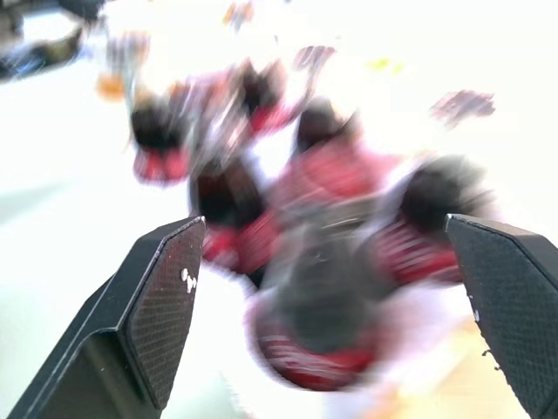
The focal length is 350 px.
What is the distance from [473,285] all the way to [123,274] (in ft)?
0.28

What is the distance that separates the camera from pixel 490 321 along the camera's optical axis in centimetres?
8.0

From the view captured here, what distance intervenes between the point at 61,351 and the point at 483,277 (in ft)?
0.30

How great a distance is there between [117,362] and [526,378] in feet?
0.26

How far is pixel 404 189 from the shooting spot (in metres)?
0.15

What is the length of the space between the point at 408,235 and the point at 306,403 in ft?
0.27

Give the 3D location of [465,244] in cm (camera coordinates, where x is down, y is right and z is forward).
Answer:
(1.0, 5.2, 9.3)

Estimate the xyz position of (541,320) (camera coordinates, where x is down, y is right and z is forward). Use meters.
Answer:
(0.021, 0.051, 0.065)

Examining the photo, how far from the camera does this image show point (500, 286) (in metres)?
0.08

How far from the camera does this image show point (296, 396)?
5.10 inches

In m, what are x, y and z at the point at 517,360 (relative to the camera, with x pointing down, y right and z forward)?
(0.031, 0.050, 0.070)

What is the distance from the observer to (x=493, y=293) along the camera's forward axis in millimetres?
78

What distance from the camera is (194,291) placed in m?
0.09

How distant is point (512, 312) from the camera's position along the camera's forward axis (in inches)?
2.82

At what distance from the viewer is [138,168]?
23.0 centimetres

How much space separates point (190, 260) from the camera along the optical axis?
0.289ft
